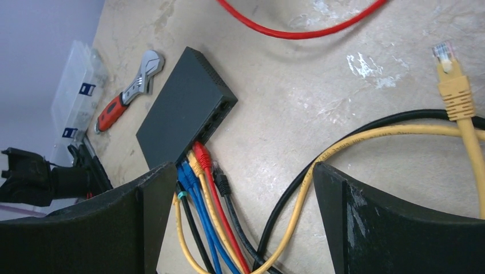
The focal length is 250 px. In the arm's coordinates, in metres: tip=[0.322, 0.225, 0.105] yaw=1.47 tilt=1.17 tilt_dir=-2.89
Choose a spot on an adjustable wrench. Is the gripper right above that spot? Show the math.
Adjustable wrench: pixel (140, 87)
Going straight down, the gripper lands at: (306, 188)
Error right in the picture ≈ -0.266 m
Error up in the picture ≈ 0.165 m
Picture right, in the arm's axes = (cos(yaw), sin(yaw)) = (cos(1.47), sin(1.47)) = (0.101, 0.995)
Picture up, in the arm's axes = (-sin(yaw), cos(yaw)) = (-0.995, 0.101)
Move = error right × picture right + error up × picture up = -0.266 × (0.101, 0.995) + 0.165 × (-0.995, 0.101) = (-0.191, -0.248) m
New position = tip + move = (0.322, 0.225) + (-0.191, -0.248) = (0.131, -0.023) m
Distance to move = √((-0.191)² + (-0.248)²) = 0.313 m
Lined up (within 0.02 m)? 0.313 ≥ 0.02, so no
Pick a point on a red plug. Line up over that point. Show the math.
Red plug: pixel (201, 151)
Going straight down, the gripper lands at: (306, 188)
Error right in the picture ≈ -0.122 m
Error up in the picture ≈ 0.044 m
Picture right, in the arm's axes = (cos(yaw), sin(yaw)) = (cos(1.47), sin(1.47)) = (0.101, 0.995)
Picture up, in the arm's axes = (-sin(yaw), cos(yaw)) = (-0.995, 0.101)
Move = error right × picture right + error up × picture up = -0.122 × (0.101, 0.995) + 0.044 × (-0.995, 0.101) = (-0.056, -0.117) m
New position = tip + move = (0.322, 0.225) + (-0.056, -0.117) = (0.266, 0.108) m
Distance to move = √((-0.056)² + (-0.117)²) = 0.130 m
Lined up to begin with (within 0.02 m)? 0.130 ≥ 0.02, so no
